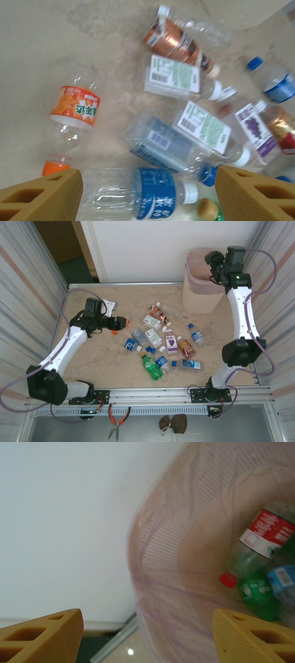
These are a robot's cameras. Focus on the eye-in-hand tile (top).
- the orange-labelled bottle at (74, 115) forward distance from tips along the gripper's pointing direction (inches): 5
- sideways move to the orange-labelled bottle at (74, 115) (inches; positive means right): -4
